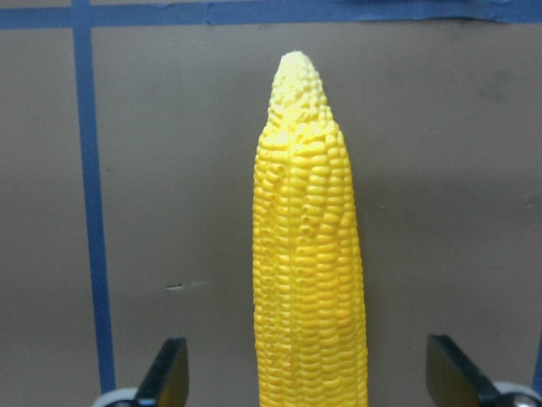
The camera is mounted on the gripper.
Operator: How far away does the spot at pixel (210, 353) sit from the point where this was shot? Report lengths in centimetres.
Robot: Around 22.0 cm.
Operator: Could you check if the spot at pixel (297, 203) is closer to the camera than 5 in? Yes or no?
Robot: No.
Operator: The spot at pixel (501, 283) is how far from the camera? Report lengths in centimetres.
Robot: Around 18.9 cm.
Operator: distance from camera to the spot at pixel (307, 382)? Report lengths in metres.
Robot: Around 0.163 m.
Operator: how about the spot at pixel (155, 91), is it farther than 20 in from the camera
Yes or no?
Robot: No.
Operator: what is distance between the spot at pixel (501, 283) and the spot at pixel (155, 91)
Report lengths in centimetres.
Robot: Around 19.4 cm.
